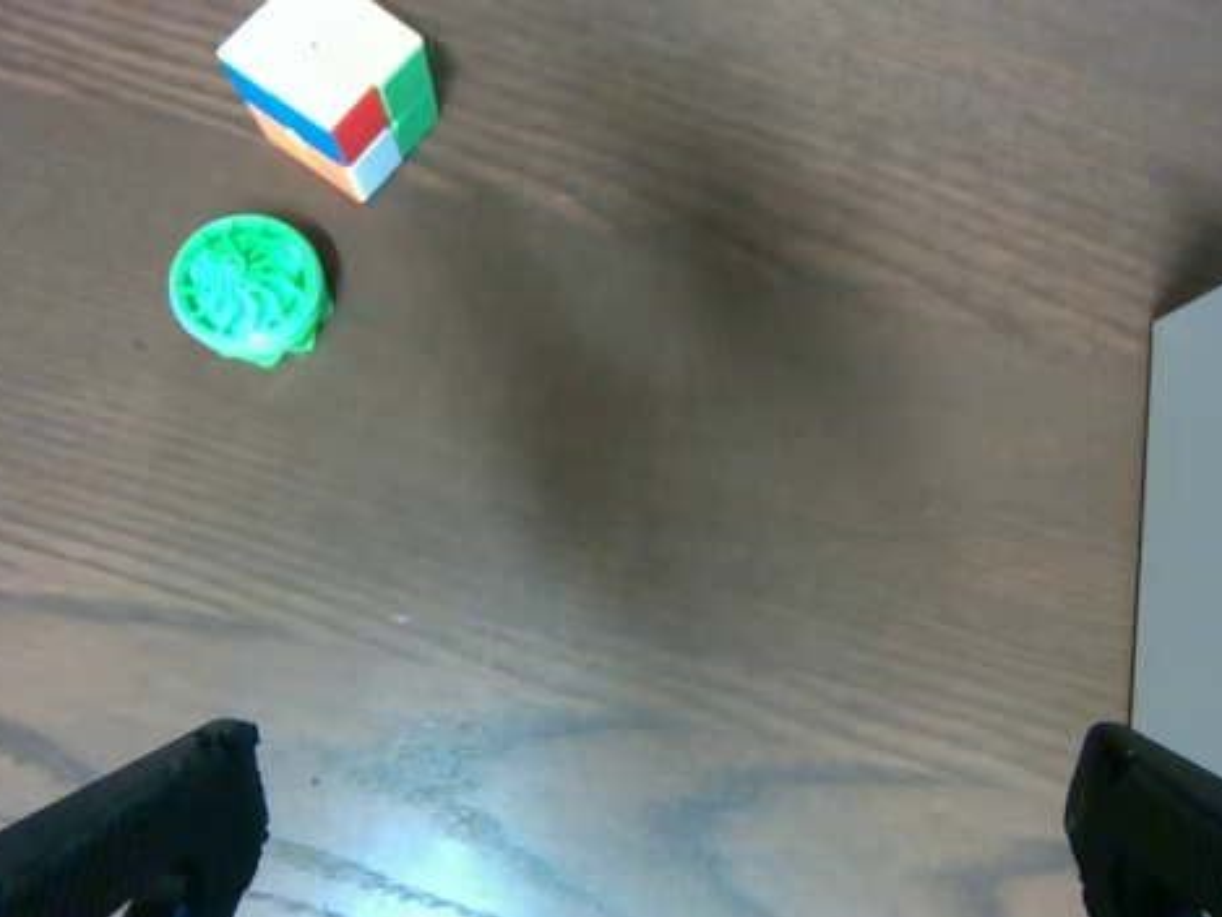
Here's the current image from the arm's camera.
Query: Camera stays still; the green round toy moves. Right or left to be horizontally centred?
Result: right
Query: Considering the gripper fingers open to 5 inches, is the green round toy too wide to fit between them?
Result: no
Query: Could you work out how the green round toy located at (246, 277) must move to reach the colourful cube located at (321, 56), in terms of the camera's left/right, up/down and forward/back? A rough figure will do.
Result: right 1 inch / up 3 inches / back 0 inches
